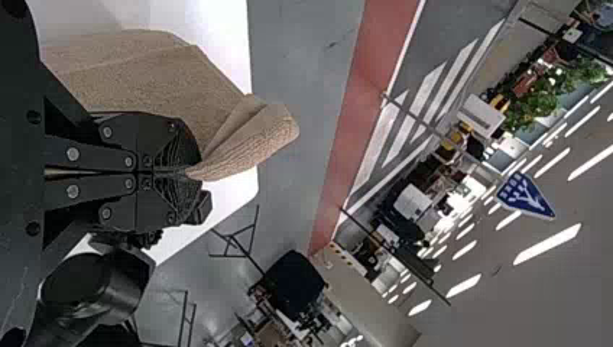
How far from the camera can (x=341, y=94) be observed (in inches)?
113.52

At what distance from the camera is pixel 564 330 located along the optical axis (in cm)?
283.0

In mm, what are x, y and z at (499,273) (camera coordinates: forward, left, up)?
(5163, -3207, -1695)

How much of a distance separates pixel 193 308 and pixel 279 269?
1.457m

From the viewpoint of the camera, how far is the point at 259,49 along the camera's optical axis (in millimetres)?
1815

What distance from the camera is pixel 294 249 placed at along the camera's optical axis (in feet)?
17.276

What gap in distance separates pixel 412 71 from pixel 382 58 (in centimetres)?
100.1

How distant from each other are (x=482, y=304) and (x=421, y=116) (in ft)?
10.508

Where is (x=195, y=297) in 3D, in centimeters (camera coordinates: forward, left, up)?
(350.5, 124.6, -140.7)

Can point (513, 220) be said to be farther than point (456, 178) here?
No

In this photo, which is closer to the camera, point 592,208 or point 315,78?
point 315,78

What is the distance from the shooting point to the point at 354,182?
5232 millimetres

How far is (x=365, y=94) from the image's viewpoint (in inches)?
127.65

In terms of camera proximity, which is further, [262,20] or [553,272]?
[553,272]

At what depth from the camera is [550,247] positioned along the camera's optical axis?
169.01 inches

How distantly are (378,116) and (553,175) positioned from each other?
562.7cm

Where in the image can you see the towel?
[253, 136]

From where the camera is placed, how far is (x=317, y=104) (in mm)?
2688
